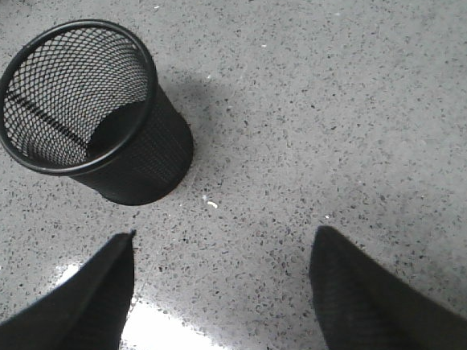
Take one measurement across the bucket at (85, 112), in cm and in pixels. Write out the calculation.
True span: about 12.2 cm
Edge pixels: (5, 70), (193, 143)
Span in pixels = sqrt((193 - 5)^2 + (143 - 70)^2) = 202 px
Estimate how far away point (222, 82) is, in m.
0.301
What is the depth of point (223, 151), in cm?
28.2
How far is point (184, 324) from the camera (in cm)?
24.7
